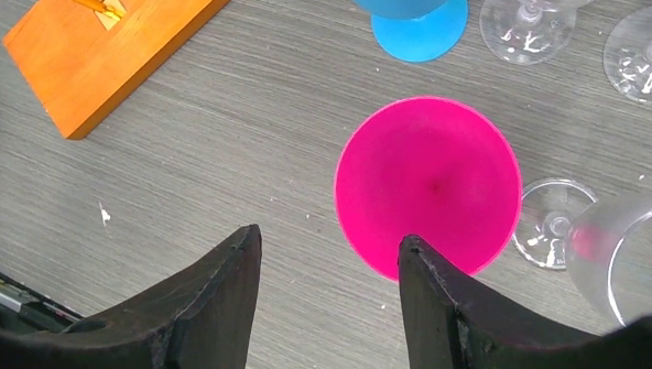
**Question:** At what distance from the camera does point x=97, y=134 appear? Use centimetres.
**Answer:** 44.8 centimetres.

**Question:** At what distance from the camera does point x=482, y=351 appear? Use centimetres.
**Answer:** 6.4 centimetres.

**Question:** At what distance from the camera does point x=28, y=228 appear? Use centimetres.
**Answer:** 46.9 centimetres.

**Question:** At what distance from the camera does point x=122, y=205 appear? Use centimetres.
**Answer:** 44.1 centimetres.

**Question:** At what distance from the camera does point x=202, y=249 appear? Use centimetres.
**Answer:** 42.0 centimetres.

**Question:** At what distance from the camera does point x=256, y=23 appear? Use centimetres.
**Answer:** 40.7 centimetres.

